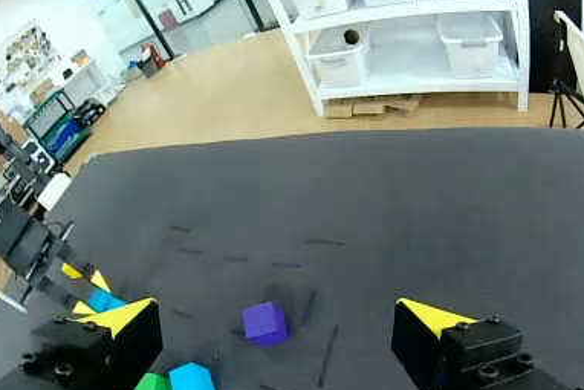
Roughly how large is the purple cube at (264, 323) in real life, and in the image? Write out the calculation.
Real size ≈ 3.5 cm
Endpoints: (245, 327), (285, 320)
Size in pixels = sqrt((285 - 245)^2 + (327 - 320)^2) = 41 px
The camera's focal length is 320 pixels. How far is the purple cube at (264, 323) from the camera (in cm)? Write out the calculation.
Distance from the camera = focal length * real size / size in pixels = 320 * 3.5 / 41 = 27.3 cm
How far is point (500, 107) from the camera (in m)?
1.31
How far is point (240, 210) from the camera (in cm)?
42.1
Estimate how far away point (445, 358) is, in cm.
6.7
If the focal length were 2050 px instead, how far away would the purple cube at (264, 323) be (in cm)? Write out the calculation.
Distance from the camera = focal length * real size / size in pixels = 2050 * 3.5 / 41 = 175.0 cm
